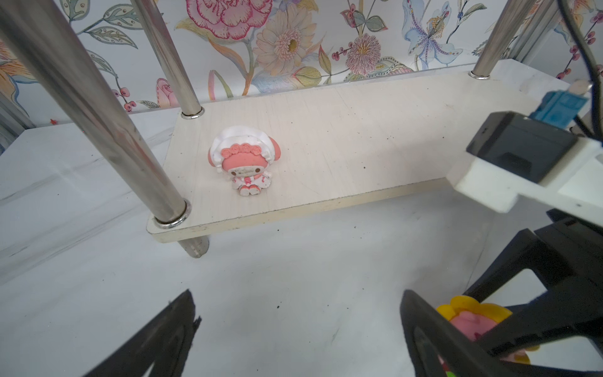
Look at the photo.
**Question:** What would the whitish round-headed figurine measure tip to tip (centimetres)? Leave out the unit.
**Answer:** 6.3

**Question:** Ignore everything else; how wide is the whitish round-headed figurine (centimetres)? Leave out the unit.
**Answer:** 4.4

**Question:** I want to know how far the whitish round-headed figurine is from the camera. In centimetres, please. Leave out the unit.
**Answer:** 16.5

